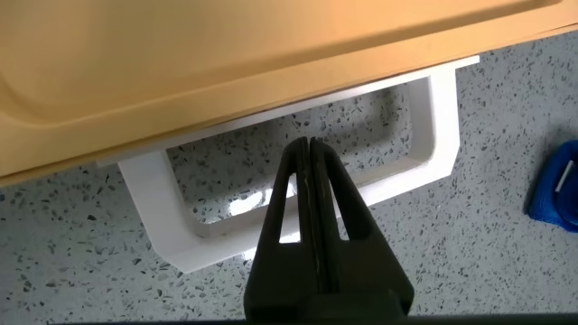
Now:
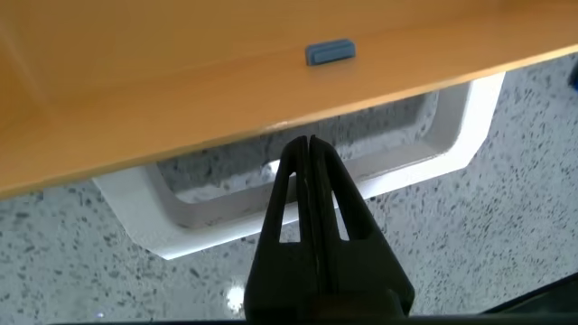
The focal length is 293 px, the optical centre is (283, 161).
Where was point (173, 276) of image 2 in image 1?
out of view
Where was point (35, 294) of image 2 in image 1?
out of view
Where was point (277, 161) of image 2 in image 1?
hidden
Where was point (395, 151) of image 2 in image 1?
hidden
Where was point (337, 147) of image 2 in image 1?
hidden
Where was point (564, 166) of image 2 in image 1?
[544, 270]
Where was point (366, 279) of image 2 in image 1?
on the gripper
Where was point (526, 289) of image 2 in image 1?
out of view
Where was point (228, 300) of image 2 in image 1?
out of view
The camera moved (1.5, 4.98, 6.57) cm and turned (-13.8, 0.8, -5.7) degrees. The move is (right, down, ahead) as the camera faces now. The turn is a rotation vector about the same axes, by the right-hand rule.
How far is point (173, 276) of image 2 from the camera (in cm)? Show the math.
Match in image 1: out of view, so can't triangulate
Depth ≈ 15.4 cm
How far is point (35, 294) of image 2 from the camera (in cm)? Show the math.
Match in image 1: out of view, so can't triangulate
Depth ≈ 13.7 cm
